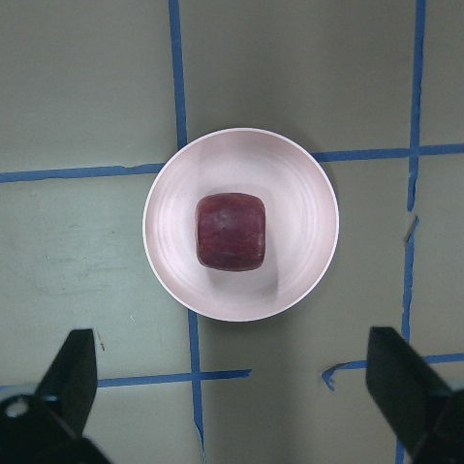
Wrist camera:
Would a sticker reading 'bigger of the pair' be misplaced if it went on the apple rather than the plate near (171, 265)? Yes
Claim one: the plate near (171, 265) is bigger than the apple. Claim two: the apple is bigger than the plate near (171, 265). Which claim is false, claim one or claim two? Claim two
